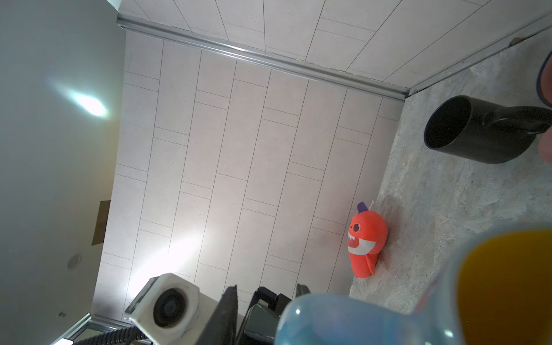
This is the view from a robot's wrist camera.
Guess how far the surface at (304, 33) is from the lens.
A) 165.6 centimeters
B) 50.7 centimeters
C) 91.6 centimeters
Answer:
B)
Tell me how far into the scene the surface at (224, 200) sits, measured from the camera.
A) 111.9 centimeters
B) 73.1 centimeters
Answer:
B)
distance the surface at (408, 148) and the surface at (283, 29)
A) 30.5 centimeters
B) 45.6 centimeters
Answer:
B)
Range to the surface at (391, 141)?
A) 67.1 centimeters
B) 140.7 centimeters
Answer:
A)
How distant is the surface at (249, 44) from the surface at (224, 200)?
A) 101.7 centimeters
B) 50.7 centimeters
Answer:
B)
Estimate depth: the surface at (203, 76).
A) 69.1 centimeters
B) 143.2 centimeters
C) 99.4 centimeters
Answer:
A)
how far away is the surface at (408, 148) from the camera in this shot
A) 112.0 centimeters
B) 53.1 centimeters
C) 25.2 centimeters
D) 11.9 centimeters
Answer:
B)
